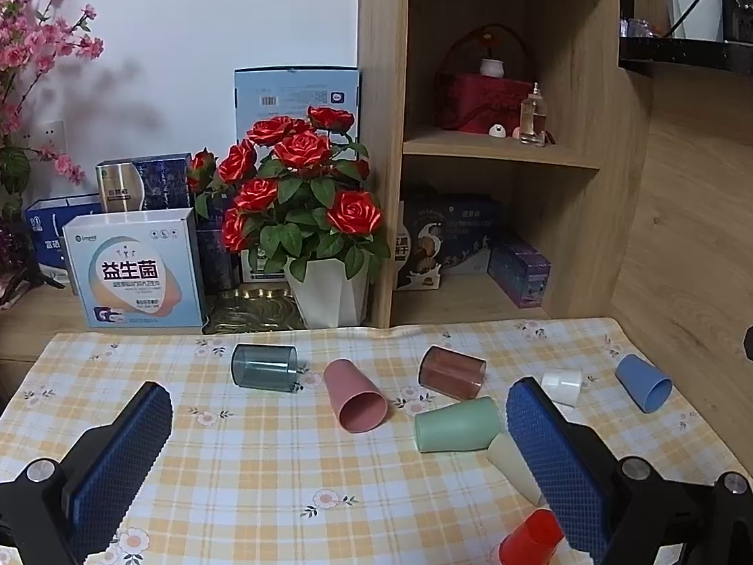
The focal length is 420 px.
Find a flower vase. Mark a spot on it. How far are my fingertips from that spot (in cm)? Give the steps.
Where the fingertips would meet: at (335, 371), depth ~ 13.1 cm
Flower vase: at (330, 300), depth ~ 74.3 cm
Forward = object depth - fingertip depth = 74.3 - 13.1 = 61.2 cm
Right of the fingertips ~ -1.1 cm
Down from the fingertips ~ 3.2 cm
Distance = sqrt(forward**2 + right**2 + down**2) = sqrt(61.2**2 + (-1.1)**2 + 3.2**2) = 61.3 cm
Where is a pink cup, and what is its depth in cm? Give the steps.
Pixel: (367, 410)
Edge pixels: (327, 366), (375, 427)
Size in pixels = sqrt((375 - 327)**2 + (427 - 366)**2) = 78 px
True size ~ 11.4 cm
Distance = focal length * true size / size in pixels = 420 * 11.4 / 78 = 61.4 cm
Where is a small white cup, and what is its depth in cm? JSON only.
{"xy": [562, 386], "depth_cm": 56.4}
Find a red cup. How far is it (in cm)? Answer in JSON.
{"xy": [525, 553], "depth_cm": 32.1}
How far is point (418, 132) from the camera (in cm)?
74.5
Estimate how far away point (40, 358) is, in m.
0.642
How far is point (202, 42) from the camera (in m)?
0.845
